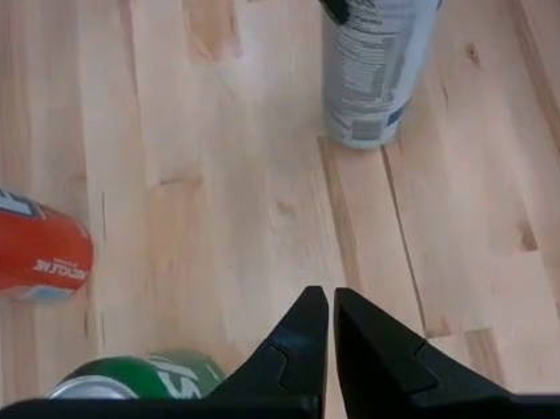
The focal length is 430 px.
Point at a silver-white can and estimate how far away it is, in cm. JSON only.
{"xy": [377, 45], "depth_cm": 19.8}
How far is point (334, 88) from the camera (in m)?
0.253
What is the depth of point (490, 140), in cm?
30.9
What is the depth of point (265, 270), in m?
0.302
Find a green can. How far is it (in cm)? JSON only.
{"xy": [173, 374], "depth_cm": 20.4}
